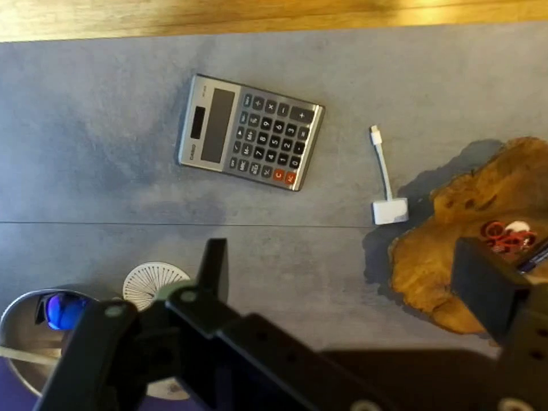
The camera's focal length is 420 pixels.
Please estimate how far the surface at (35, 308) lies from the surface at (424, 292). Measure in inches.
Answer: 20.8 in
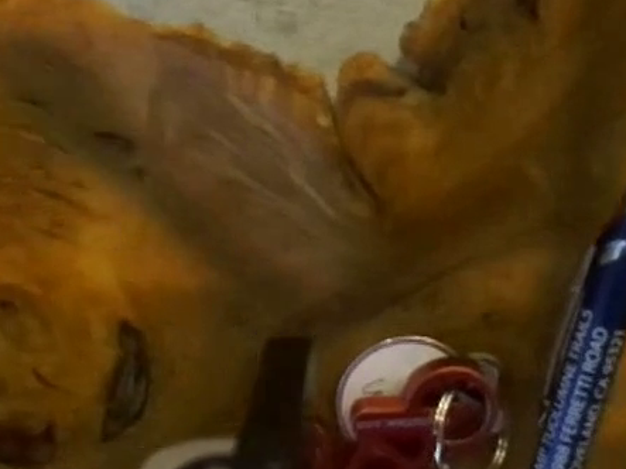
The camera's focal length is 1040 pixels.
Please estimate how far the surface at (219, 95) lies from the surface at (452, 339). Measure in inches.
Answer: 3.3 in
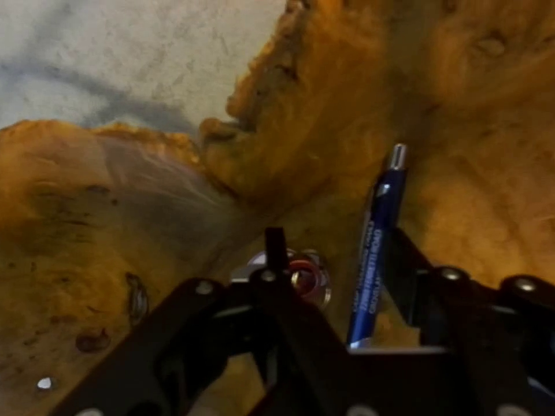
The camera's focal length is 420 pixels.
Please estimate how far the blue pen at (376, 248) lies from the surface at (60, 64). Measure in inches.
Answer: 5.8 in
